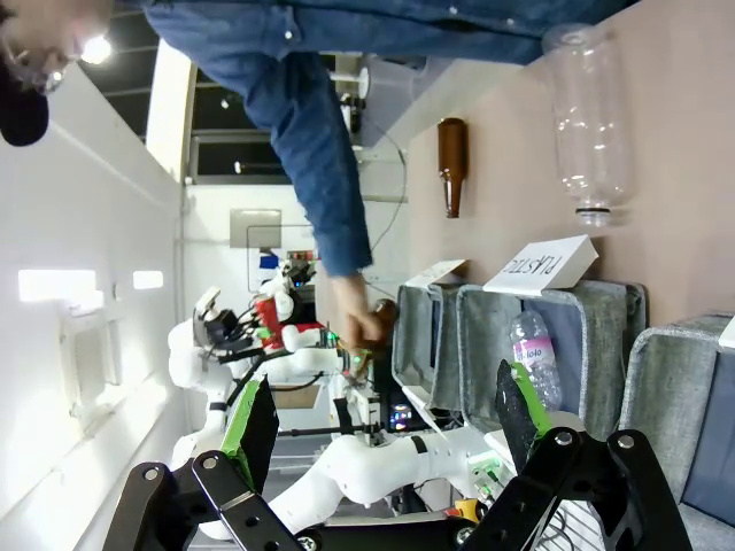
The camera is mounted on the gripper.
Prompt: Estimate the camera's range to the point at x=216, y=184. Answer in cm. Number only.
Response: 585

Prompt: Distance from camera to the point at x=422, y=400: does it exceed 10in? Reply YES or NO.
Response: YES

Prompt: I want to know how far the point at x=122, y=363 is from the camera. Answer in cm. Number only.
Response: 309

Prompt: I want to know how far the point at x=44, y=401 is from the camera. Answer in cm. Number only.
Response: 191

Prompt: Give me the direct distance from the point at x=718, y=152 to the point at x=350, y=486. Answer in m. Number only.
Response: 0.84

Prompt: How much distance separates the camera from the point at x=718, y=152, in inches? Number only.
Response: 11

